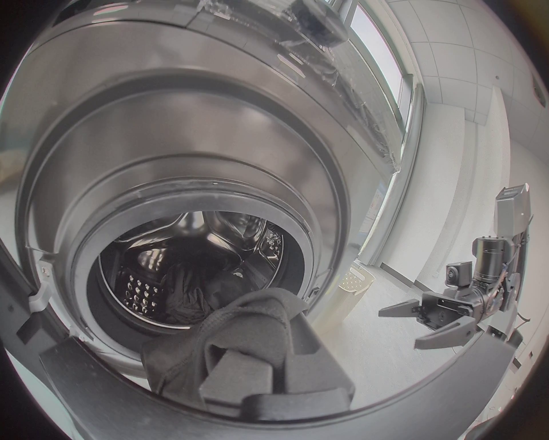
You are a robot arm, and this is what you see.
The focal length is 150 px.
Looking through the camera, pixel x=361, y=261 is about 72.8 inches away.
Between pixel x=276, y=207 and pixel x=183, y=188, the one that comes first in depth is pixel x=183, y=188.
Relative to the camera, pixel x=269, y=149 sits at a depth of 4.3 inches.
The Euclidean distance from pixel x=183, y=188 to pixel x=382, y=257 measures 100.8 inches.
From the viewpoint of this photo, pixel x=172, y=212 is 3.5 inches away.
The estimated depth of pixel x=382, y=257 from the camera is 75.0 inches.
The z-distance from the camera to pixel x=316, y=200 is 6.3 inches.
